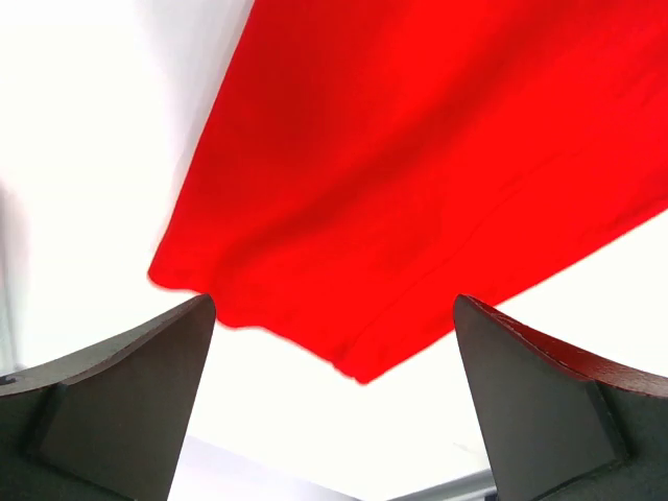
**Question:** What's the depth to pixel [104, 161]? Use cm.
**Answer:** Maybe 22.0 centimetres.

**Question:** the depth at the shirt at [418, 188]? Use cm.
**Answer:** 20.4 centimetres.

**Question:** i need the depth for pixel [264, 190]
Use cm.
**Answer:** Roughly 21.8 centimetres from the viewpoint.

**Question:** Distance from camera to pixel [108, 385]: does it exceed 10 centimetres?
**Answer:** No.

**Question:** depth of pixel [548, 64]
Use cm.
**Answer:** About 15.8 centimetres from the camera.

**Question:** Estimate how far pixel [450, 198] lies from the shirt at [418, 188] in the physical scene. Use cm.
**Answer:** It's about 1.7 centimetres.

